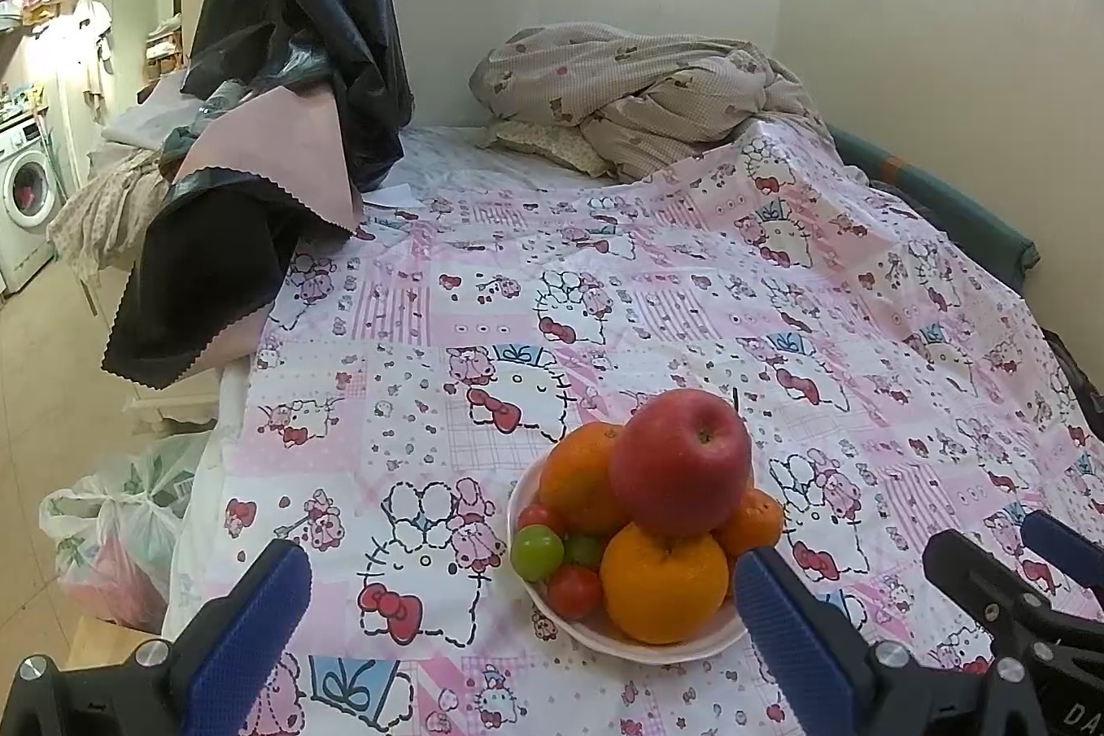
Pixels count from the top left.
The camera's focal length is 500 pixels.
Of the pink cartoon-print bedsheet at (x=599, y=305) and the white bowl, which sits deeper in the scene? Answer: the pink cartoon-print bedsheet
Camera-wise, the crumpled blanket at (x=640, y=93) or the green fruit, which is closer? Answer: the green fruit
Can you see whether the red apple or the plastic bag is farther from the camera? Answer: the plastic bag
Teleop here, how wide is the green fruit so I can set the jaws? No need to be exact. Answer: roughly 3 centimeters
